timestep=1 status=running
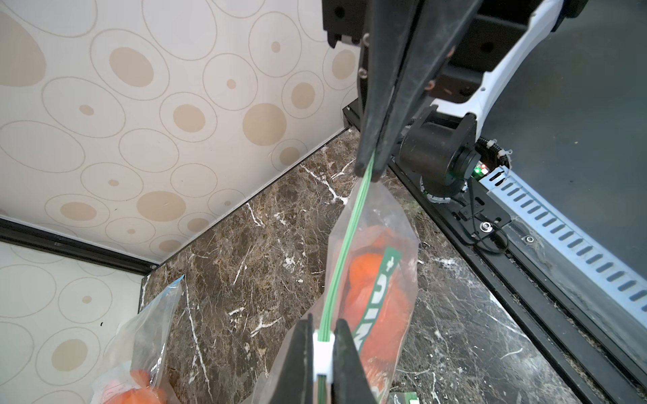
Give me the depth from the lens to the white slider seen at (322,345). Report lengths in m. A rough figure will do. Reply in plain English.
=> From the viewpoint of this photo, the white slider seen at (322,345) is 0.08 meters away.
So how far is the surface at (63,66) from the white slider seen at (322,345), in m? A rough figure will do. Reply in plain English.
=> The segment joining the surface at (63,66) and the white slider seen at (322,345) has a length of 0.55 meters.
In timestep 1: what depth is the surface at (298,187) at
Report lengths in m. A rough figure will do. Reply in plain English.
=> The estimated depth of the surface at (298,187) from the camera is 0.54 meters.
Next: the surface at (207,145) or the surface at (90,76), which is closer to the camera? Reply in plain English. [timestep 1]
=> When the surface at (207,145) and the surface at (90,76) are compared by distance to the camera, the closer is the surface at (90,76).
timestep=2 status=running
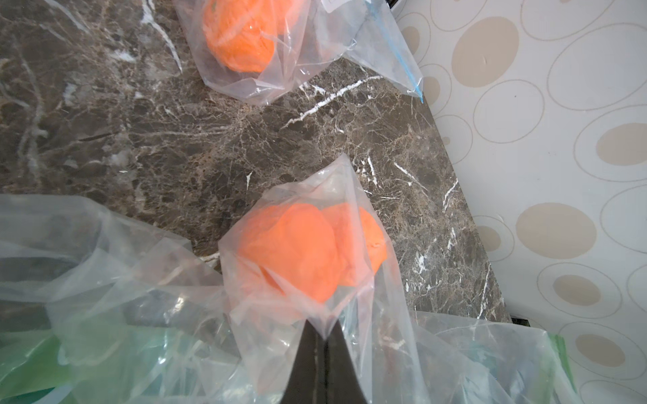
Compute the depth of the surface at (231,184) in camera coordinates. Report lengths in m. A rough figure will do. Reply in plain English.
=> The camera sees the surface at (231,184) at a depth of 0.20 meters.
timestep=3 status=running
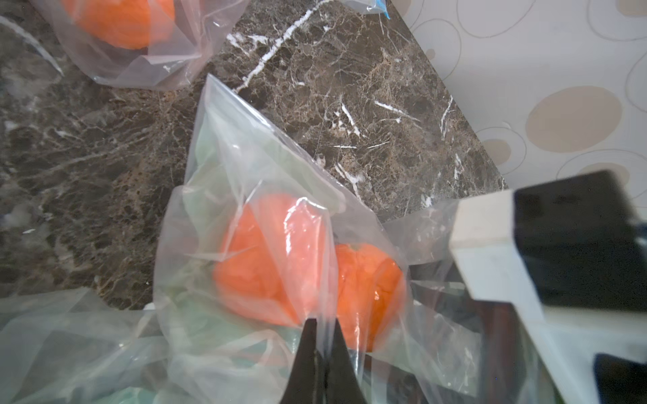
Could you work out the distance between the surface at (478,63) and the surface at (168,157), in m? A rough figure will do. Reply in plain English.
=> The Euclidean distance from the surface at (478,63) to the surface at (168,157) measures 0.50 meters.
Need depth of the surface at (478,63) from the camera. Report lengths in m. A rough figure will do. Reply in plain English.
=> The camera sees the surface at (478,63) at a depth of 0.40 meters.
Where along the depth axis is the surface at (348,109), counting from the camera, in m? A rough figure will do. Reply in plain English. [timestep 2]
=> The surface at (348,109) has a depth from the camera of 0.31 meters.
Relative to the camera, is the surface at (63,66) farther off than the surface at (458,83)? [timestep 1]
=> Yep.
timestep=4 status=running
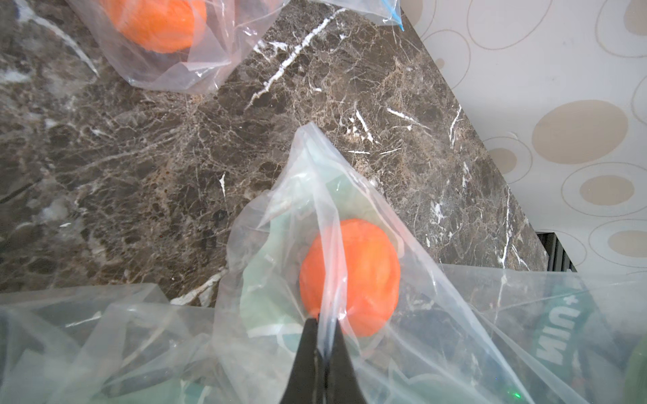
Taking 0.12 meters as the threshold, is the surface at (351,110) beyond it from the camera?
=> Yep.
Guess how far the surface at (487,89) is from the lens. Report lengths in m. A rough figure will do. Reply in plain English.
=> Measured from the camera, the surface at (487,89) is 0.42 meters away.
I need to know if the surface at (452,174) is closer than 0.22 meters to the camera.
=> Nope.
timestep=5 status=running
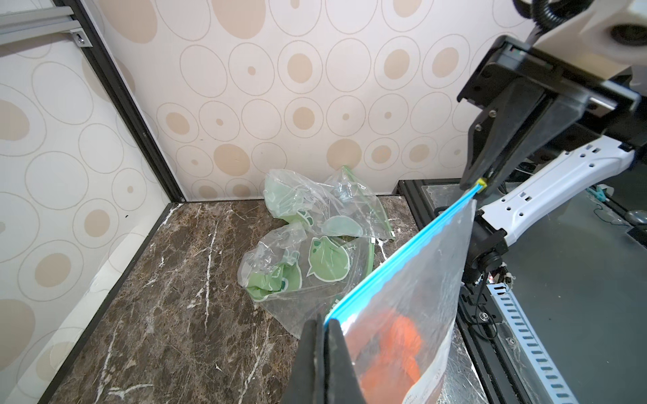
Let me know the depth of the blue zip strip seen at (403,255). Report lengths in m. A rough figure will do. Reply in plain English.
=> By my estimate, the blue zip strip seen at (403,255) is 0.12 meters from the camera.
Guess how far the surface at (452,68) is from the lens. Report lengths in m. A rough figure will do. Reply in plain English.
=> From where the picture was taken, the surface at (452,68) is about 0.54 meters away.
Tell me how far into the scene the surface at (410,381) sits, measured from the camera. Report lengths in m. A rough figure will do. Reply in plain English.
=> Relative to the camera, the surface at (410,381) sits at a depth of 0.17 meters.
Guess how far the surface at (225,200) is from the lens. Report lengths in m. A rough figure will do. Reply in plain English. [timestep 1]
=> The distance between the lens and the surface at (225,200) is 0.65 meters.
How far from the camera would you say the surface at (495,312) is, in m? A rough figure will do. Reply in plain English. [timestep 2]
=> From where the picture was taken, the surface at (495,312) is about 0.42 meters away.
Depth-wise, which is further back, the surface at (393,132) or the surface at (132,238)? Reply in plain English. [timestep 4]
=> Measured from the camera, the farther of the surface at (393,132) and the surface at (132,238) is the surface at (393,132).
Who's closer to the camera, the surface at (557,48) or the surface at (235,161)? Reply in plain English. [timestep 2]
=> In the depth comparison of the surface at (557,48) and the surface at (235,161), the closer one is the surface at (235,161).
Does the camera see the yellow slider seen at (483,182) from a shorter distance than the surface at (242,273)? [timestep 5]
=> Yep.
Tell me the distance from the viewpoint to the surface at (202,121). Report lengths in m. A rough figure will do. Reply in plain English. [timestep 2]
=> By my estimate, the surface at (202,121) is 0.20 meters from the camera.
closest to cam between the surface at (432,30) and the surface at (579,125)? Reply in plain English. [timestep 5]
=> Between the surface at (579,125) and the surface at (432,30), the nearer to the camera turns out to be the surface at (579,125).
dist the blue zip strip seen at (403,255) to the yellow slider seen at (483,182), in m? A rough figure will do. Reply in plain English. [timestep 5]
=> The distance separating the blue zip strip seen at (403,255) and the yellow slider seen at (483,182) is roughly 0.11 meters.
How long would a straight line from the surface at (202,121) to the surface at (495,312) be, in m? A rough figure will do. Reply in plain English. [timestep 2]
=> From the surface at (202,121) to the surface at (495,312) it is 0.55 meters.
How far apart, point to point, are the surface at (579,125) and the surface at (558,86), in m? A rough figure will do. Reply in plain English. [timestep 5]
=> The surface at (558,86) lies at a distance from the surface at (579,125) of about 0.04 meters.
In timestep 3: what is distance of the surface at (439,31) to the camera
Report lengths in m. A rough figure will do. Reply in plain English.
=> The camera sees the surface at (439,31) at a depth of 0.41 meters.
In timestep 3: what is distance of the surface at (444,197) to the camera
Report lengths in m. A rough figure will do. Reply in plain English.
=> The camera sees the surface at (444,197) at a depth of 0.31 meters.
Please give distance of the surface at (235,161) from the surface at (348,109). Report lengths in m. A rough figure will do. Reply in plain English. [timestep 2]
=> The surface at (235,161) and the surface at (348,109) are 0.18 meters apart.
